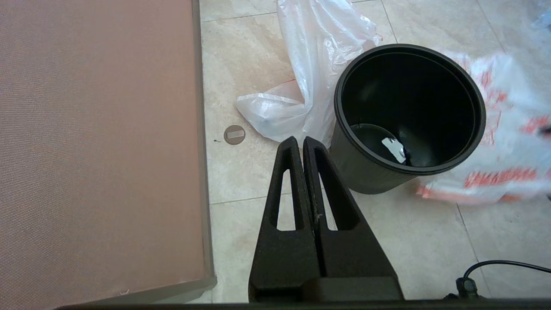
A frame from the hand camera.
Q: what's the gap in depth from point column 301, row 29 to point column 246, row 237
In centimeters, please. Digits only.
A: 14.3
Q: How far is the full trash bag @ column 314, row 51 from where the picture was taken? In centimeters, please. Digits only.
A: 54.9
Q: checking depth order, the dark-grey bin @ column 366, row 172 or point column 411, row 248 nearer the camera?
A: dark-grey bin @ column 366, row 172
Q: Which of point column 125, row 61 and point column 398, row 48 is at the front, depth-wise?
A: point column 125, row 61
